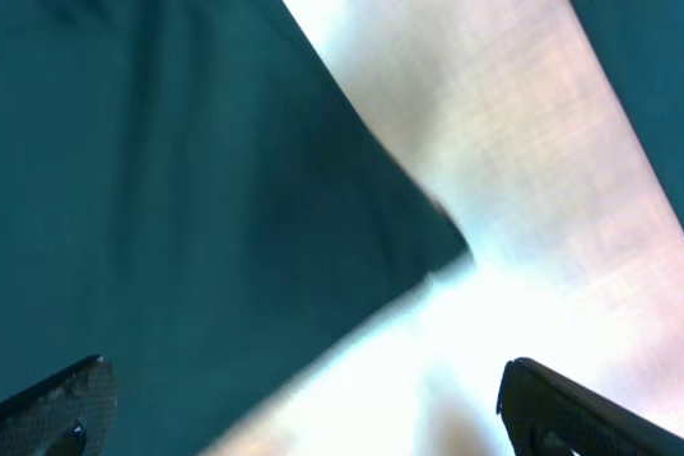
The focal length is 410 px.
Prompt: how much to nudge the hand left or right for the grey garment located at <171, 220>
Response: left 3.7 inches

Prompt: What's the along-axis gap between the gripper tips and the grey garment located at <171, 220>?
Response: ~7.3 inches

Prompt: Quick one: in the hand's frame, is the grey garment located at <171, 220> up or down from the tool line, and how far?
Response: down 1.6 inches

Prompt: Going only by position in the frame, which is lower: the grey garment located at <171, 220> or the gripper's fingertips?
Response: the gripper's fingertips

